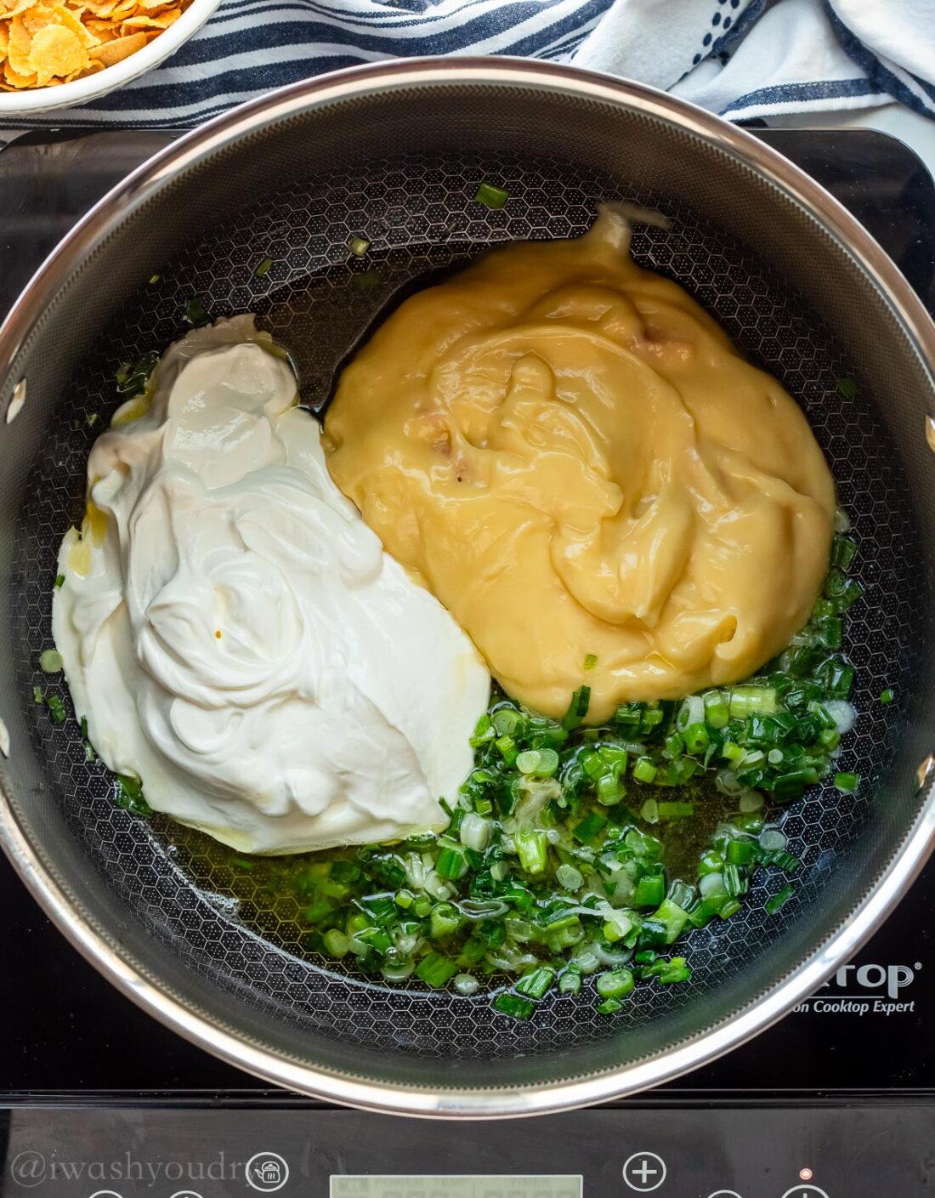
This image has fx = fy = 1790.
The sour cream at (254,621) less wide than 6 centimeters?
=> No
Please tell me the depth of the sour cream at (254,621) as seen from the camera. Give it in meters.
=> Approximately 0.495 meters
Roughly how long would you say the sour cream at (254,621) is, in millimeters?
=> Approximately 143 millimeters
